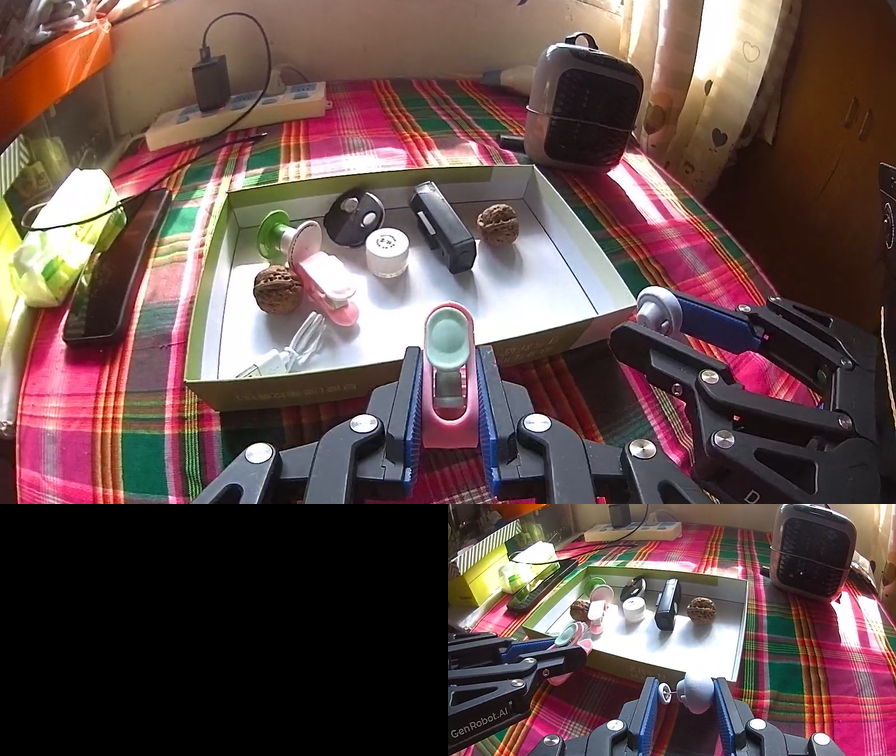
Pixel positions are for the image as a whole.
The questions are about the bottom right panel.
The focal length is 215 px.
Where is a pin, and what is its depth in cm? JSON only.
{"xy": [697, 692], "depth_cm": 10.4}
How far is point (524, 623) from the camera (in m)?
0.202
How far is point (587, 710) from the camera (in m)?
0.170
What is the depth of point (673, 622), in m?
0.230
